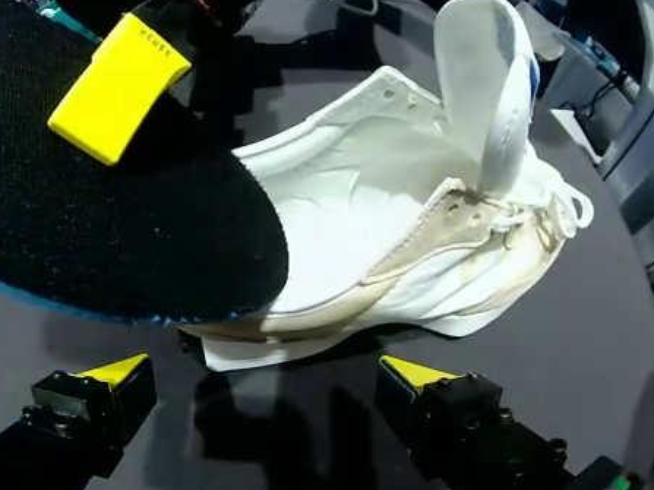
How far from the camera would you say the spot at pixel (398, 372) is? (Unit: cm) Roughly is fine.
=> About 10 cm from the camera.
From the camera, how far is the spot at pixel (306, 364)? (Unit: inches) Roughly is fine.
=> The spot at pixel (306, 364) sits about 7 in away.
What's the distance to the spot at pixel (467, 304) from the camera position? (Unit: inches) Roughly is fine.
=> Roughly 6 in from the viewpoint.
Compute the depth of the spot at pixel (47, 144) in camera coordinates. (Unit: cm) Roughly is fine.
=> That's 4 cm.
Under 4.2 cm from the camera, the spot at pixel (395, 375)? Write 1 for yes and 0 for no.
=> 0
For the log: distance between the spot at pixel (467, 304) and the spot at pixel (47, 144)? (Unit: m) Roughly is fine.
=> ~0.18 m
